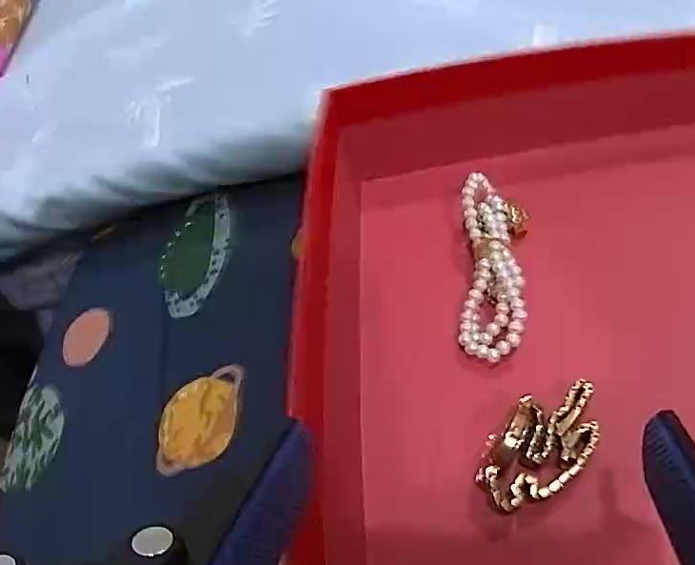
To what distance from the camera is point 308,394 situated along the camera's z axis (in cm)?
14.3

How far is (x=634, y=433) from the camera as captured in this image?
15.0 centimetres

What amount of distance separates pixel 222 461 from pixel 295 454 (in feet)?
0.307

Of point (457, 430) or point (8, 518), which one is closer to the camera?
point (457, 430)

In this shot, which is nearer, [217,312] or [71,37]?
[217,312]

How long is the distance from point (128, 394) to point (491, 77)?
0.186 m

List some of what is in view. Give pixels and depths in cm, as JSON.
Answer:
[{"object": "gold watch", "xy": [537, 456], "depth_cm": 14.7}]

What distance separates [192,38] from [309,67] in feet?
0.310

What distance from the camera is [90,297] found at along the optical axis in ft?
0.875

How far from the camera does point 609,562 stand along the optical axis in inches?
5.19

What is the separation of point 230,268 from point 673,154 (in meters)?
0.187

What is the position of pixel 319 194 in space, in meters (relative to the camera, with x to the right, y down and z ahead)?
(-0.009, -0.027, 0.184)

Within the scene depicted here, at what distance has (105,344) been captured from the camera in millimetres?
245

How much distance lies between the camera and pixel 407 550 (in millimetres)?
152

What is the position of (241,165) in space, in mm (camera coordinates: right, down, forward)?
(-46, -49, 243)

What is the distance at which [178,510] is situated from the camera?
18.4 cm

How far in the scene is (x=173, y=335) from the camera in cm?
23.3

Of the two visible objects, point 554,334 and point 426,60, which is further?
point 426,60
